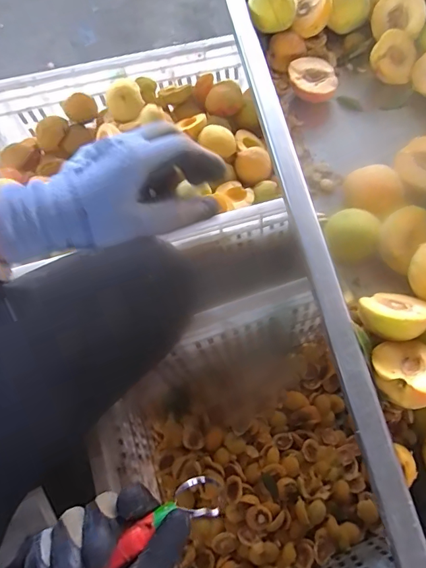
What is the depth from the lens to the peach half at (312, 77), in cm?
49.1
